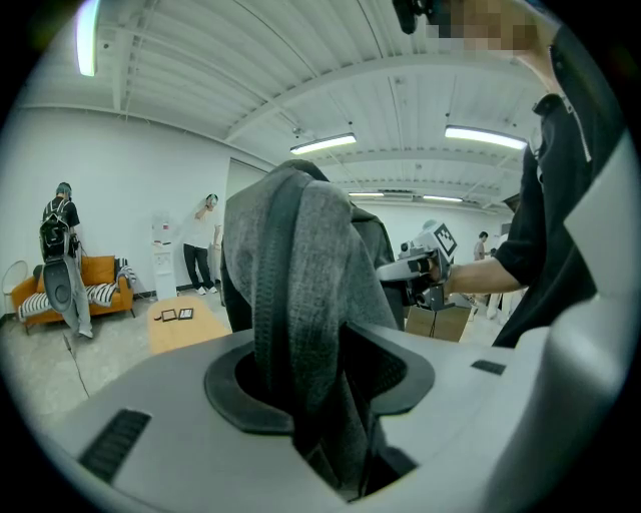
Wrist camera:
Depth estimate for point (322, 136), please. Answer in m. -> The camera sees point (322, 136) at a depth of 2.22 metres.
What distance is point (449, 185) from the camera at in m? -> The picture puts point (449, 185) at a depth of 3.09 metres.
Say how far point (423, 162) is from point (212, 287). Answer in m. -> A straight line from point (423, 162) to point (212, 287) would be 4.65 metres long.
